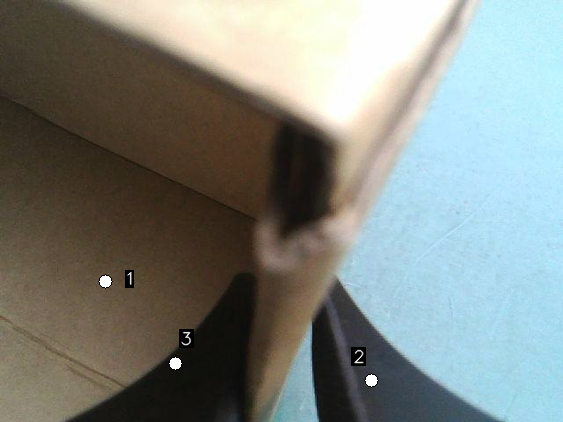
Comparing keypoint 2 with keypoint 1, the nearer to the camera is keypoint 2.
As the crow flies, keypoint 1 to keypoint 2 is 176 mm.
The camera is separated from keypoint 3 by 75 mm.
